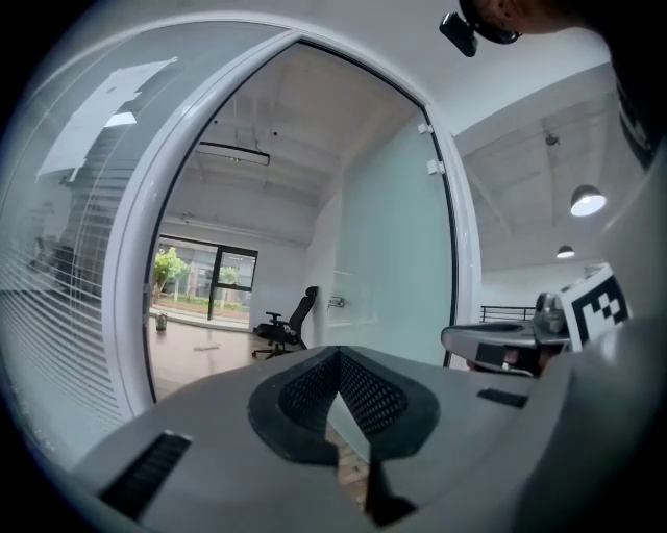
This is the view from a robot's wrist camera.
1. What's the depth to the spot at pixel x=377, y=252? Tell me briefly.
Somewhere near 95.5 centimeters.
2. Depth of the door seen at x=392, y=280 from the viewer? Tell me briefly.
82.6 centimeters, roughly.
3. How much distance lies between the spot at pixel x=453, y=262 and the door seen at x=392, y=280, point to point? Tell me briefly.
approx 33.0 centimeters
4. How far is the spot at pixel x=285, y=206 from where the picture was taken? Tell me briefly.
I'd say 350.9 centimeters.
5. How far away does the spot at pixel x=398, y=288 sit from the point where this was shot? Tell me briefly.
77.9 centimeters or so.
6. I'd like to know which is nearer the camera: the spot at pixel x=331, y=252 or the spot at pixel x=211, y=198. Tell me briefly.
Should be the spot at pixel x=331, y=252.
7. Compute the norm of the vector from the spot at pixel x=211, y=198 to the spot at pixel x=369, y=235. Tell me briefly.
377.0 centimeters
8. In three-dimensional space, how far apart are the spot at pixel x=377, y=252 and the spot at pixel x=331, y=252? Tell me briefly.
122.0 centimeters
